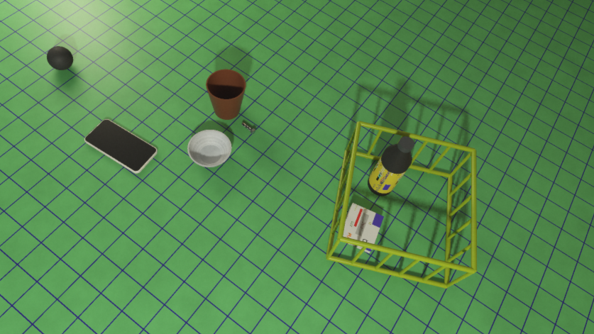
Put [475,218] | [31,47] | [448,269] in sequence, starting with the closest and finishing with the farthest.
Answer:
1. [475,218]
2. [448,269]
3. [31,47]

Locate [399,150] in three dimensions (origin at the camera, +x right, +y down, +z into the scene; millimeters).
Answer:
(203, -32, 853)

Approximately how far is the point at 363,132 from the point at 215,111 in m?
0.364

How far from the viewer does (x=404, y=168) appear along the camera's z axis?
87.7 cm

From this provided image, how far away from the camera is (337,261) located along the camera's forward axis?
0.893 meters

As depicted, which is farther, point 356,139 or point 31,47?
point 31,47

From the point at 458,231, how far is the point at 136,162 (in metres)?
0.707

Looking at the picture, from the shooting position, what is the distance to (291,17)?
1.230 meters

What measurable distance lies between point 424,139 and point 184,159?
530 millimetres

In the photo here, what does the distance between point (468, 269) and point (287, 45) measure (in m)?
0.730

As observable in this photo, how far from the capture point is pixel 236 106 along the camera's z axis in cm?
99.5

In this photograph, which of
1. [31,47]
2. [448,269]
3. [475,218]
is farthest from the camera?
[31,47]

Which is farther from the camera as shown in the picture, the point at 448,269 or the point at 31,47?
the point at 31,47

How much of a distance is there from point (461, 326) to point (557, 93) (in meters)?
0.739

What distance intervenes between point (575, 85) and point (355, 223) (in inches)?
32.19

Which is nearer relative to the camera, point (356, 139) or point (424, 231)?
point (356, 139)

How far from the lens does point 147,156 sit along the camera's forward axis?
95.7cm

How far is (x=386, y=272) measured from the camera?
89.3 centimetres

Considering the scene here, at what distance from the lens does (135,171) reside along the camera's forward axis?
3.073 feet

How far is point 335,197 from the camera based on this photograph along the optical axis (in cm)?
97.3

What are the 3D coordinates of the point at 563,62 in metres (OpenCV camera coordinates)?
(0.783, -0.307, 1.272)

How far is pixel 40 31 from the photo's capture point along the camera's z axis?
3.606ft

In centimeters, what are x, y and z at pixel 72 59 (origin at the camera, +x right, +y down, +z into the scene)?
(-54.5, -26.2, 103.7)
